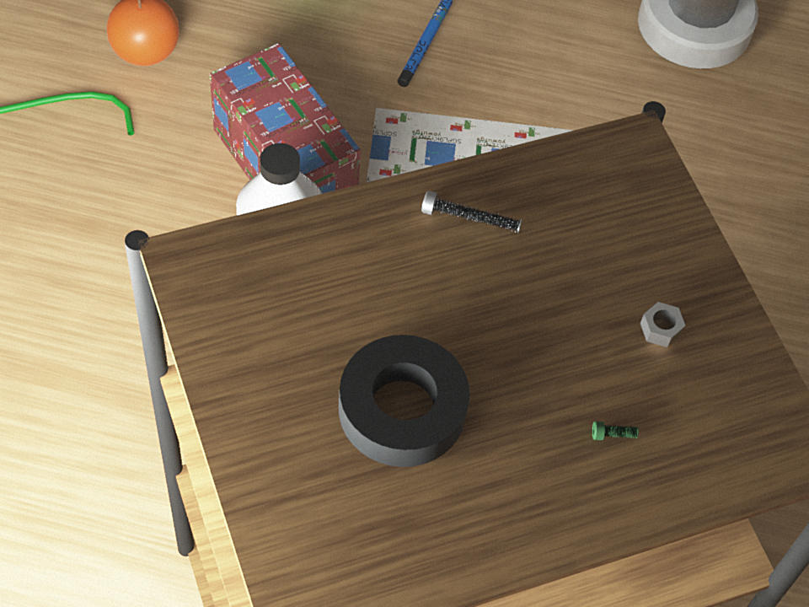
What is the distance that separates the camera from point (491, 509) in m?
0.731

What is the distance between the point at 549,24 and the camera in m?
1.474

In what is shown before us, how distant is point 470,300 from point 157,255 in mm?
168

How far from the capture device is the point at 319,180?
1.280 metres

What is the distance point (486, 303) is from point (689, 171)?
0.648 m

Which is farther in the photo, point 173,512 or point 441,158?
point 441,158

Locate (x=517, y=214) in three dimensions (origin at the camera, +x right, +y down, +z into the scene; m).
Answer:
(0.062, -0.049, 0.824)

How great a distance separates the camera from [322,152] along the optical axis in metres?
1.274

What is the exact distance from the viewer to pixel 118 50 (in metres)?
1.383

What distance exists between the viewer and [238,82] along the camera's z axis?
1.308 meters

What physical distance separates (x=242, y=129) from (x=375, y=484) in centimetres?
63.0

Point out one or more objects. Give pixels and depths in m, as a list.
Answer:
- box (281,113): 1.293 m

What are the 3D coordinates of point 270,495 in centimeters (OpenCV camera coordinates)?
(-6.5, 9.3, 72.8)

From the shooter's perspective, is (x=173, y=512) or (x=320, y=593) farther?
(x=173, y=512)

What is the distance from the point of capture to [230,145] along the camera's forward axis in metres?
1.356

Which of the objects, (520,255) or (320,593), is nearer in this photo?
(320,593)

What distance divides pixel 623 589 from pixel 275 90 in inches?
24.08

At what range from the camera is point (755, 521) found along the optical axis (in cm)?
120.9
